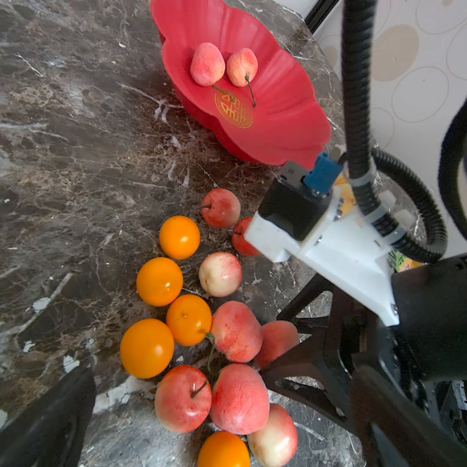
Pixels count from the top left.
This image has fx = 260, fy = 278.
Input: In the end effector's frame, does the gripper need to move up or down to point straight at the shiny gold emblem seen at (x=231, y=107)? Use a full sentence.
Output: For pointing at the shiny gold emblem seen at (x=231, y=107), the required vertical shift in the gripper's frame is up.
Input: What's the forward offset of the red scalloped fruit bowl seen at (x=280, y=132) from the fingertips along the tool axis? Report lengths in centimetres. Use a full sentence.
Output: Projected onto the approach axis, the distance from the fingertips to the red scalloped fruit bowl seen at (x=280, y=132) comes to 33.4cm.
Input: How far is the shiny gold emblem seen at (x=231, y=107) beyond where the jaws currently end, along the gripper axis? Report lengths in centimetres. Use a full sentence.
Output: Only counting the approach direction, the shiny gold emblem seen at (x=231, y=107) is forward of the fingertip plane by 31.7cm.
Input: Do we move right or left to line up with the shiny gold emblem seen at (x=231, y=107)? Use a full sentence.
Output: The shiny gold emblem seen at (x=231, y=107) is positioned to the gripper's right.
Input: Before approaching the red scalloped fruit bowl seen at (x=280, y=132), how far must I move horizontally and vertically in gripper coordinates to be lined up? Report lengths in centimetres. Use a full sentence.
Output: To line the gripper up with the red scalloped fruit bowl seen at (x=280, y=132) in its own frame, it should move 8.5cm right and 3.9cm up.
